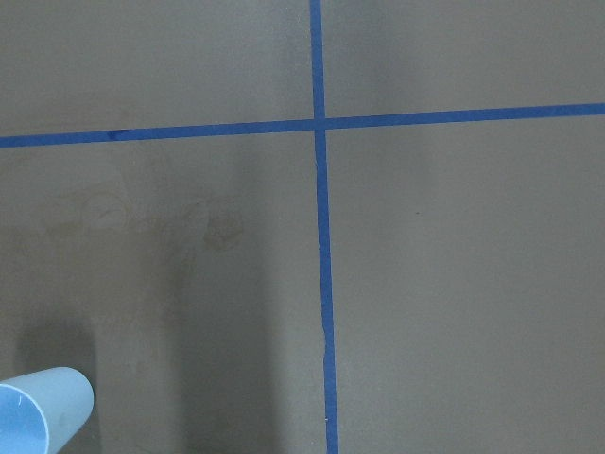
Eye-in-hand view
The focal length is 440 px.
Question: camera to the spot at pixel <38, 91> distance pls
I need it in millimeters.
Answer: 403 mm

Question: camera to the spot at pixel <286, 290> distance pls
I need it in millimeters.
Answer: 389 mm

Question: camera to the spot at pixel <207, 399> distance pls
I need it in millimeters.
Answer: 390 mm

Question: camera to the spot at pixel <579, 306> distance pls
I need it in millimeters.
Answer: 378 mm

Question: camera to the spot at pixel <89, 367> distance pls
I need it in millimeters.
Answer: 395 mm

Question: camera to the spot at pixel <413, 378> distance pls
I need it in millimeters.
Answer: 383 mm

